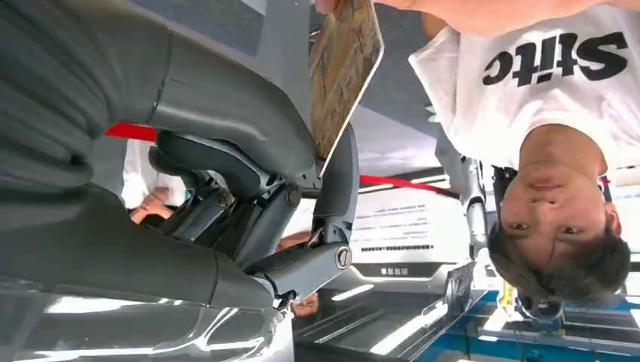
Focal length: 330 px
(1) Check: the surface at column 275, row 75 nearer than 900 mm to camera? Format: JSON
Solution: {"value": false}
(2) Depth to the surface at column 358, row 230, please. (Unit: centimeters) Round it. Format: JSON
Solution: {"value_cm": 814}
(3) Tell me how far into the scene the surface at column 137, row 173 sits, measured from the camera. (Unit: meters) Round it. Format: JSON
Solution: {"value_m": 1.86}
